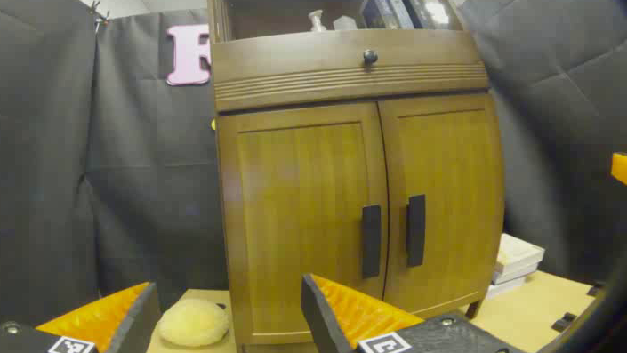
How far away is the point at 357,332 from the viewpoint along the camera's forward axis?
0.093m

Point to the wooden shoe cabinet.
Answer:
[354, 172]

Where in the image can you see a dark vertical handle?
(371, 240)

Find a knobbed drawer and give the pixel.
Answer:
[354,64]

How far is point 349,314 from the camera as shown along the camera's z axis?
4.24 inches

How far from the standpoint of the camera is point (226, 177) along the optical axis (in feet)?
1.204

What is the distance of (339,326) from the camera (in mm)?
98

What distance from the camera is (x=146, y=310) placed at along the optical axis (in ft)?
0.337

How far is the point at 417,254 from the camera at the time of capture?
15.97 inches
